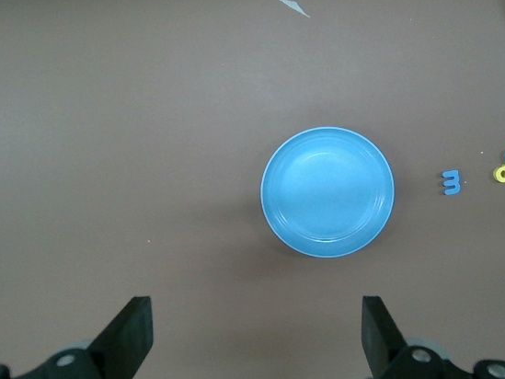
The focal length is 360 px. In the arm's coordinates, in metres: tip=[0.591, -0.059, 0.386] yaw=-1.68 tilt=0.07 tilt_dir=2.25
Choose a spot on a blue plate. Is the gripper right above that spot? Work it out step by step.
Blue plate: pixel (327, 184)
Going straight down, the gripper lands at: (286, 175)
Offset right in the image ~ 0.063 m
Offset up in the image ~ -0.014 m
Image right, in the arm's axes = (cos(yaw), sin(yaw)) = (cos(-1.68), sin(-1.68)) = (-0.109, -0.994)
Image up, in the arm's axes = (-sin(yaw), cos(yaw)) = (0.994, -0.109)
Move = offset right * image right + offset up * image up = 0.063 * (-0.109, -0.994) + (-0.014) * (0.994, -0.109) = (-0.021, -0.061) m
Target = tip + move = (0.591, -0.059) + (-0.021, -0.061) = (0.570, -0.120) m
Distance to move = sqrt((-0.021)**2 + (-0.061)**2) = 0.065 m
Lined up (within 0.02 m)? 0.065 >= 0.02, so no
